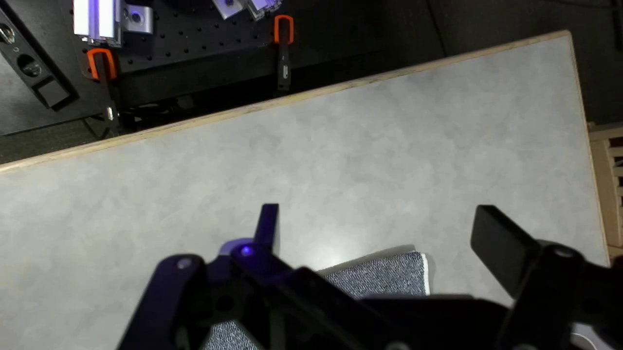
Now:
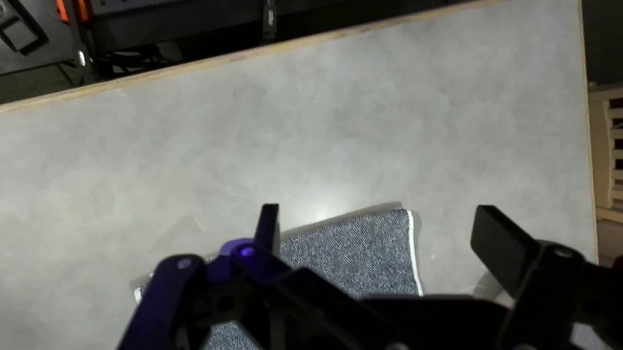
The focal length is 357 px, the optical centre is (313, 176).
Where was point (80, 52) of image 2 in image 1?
[108, 107]
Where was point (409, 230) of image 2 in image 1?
[423, 274]
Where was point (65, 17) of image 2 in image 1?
[95, 76]
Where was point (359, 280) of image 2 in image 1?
hidden
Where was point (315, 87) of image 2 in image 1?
[327, 135]
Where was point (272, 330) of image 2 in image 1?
on the gripper
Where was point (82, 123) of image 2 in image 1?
[106, 174]
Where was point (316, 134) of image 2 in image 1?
[329, 179]
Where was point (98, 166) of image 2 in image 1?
[119, 214]
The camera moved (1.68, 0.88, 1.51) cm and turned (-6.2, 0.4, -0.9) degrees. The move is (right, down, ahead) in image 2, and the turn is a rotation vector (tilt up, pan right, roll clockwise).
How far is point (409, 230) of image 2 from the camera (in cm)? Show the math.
Match in image 1: (423, 274)
Lens distortion: small
Without the rotation = (423, 274) rotated by (6.2, -0.4, 0.9) degrees = (417, 235)
Disparity in x = 417 - 409 = 8 px, too small to triangulate
Estimated depth: about 59.7 cm
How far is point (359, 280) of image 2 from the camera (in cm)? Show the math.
Match in image 1: hidden, so can't triangulate
Estimated depth: about 57.9 cm
